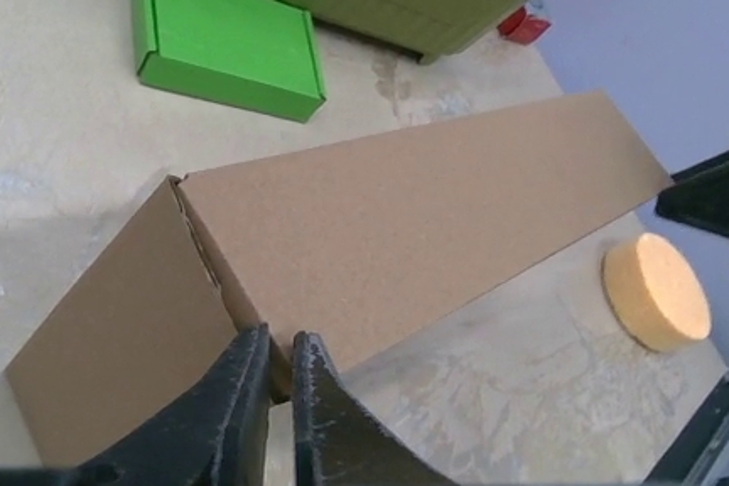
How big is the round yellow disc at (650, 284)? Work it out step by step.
Actual span: about 10.8 cm
Endpoints: (633, 238), (676, 350)
Span in pixels = sqrt((676 - 633)^2 + (350 - 238)^2) = 120 px
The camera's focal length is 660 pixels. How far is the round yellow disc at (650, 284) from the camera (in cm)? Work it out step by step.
Distance = focal length * actual span / span in pixels = 660 * 10.8 / 120 = 59.4 cm
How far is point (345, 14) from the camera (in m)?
0.499
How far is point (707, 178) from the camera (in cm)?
28.2
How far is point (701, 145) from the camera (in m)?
0.698
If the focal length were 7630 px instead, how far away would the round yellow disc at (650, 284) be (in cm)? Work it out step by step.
Distance = focal length * actual span / span in pixels = 7630 * 10.8 / 120 = 686.7 cm
